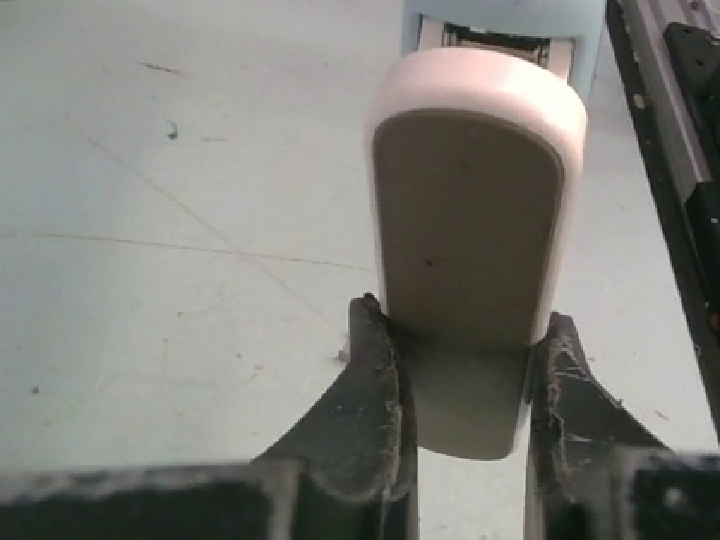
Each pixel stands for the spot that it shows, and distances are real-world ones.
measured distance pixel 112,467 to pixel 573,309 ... 20cm
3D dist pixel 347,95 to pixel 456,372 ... 31cm
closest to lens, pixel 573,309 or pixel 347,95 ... pixel 573,309
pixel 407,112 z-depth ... 9cm
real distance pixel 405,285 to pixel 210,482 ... 8cm
